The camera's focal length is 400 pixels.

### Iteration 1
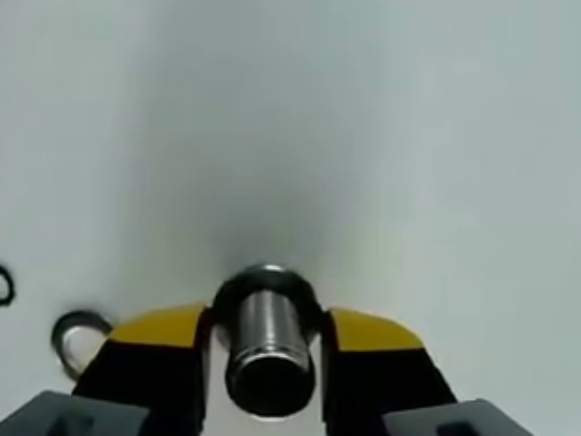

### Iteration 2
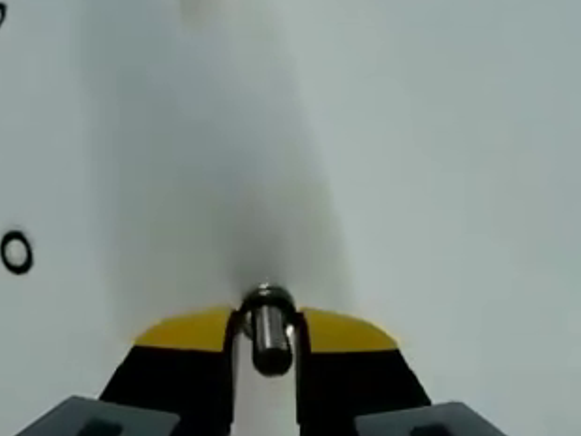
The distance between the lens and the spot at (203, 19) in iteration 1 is 0.135 m.
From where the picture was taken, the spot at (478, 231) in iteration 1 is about 0.147 m away.
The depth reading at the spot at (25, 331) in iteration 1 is 0.136 m.
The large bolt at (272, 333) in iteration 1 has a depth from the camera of 0.092 m.
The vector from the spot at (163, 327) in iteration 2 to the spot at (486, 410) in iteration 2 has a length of 0.151 m.
